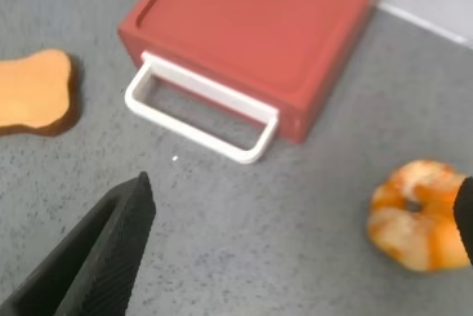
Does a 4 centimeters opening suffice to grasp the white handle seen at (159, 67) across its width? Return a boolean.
false
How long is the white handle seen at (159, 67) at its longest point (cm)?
15.3
